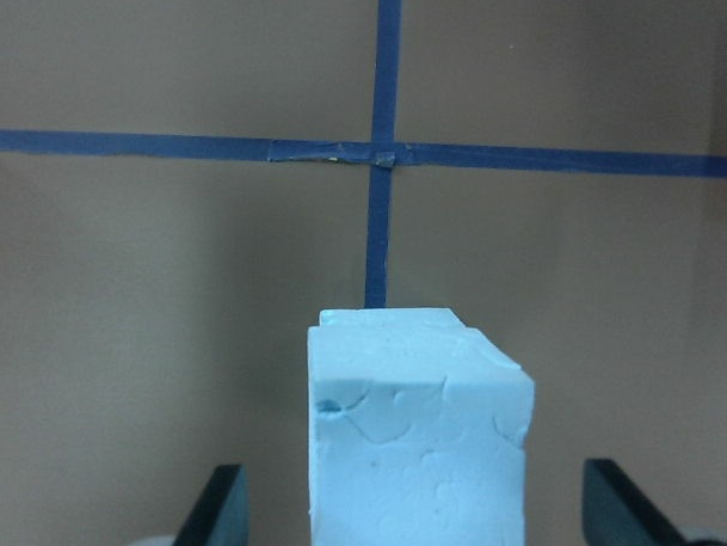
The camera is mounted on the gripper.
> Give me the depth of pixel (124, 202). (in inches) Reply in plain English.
Relative to the camera, pixel (124, 202) sits at a depth of 9.7 in.
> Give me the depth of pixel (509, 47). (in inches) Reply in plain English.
From where the picture was taken, pixel (509, 47) is about 9.6 in away.
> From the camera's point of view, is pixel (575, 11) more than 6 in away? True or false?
True
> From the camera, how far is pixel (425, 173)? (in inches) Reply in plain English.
Seen from the camera, pixel (425, 173) lies at a depth of 9.8 in.
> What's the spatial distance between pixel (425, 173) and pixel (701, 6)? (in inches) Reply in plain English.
A string stretched from pixel (425, 173) to pixel (701, 6) would measure 5.6 in.
